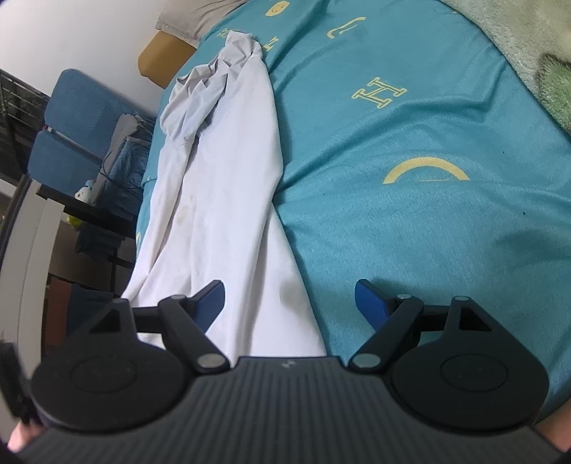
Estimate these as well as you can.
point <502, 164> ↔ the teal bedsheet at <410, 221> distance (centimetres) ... 9.2
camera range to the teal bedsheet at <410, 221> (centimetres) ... 16.9
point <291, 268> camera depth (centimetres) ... 20.3
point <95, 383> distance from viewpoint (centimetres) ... 3.9
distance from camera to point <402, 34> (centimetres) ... 25.5
